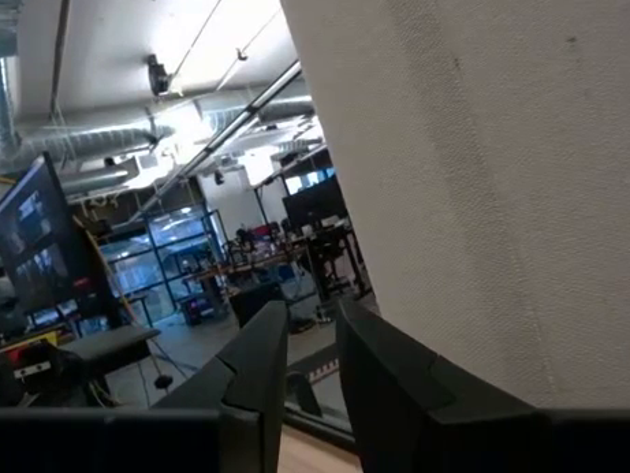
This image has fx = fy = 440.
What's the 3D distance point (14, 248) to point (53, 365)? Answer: 924 mm
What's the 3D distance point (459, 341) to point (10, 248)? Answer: 1519 mm
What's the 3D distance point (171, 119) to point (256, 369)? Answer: 5101 mm
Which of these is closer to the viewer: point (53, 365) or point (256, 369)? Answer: Point (256, 369)
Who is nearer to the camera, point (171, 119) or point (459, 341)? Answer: Point (459, 341)
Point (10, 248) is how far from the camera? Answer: 1293 mm
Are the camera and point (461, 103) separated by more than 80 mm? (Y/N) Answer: Y
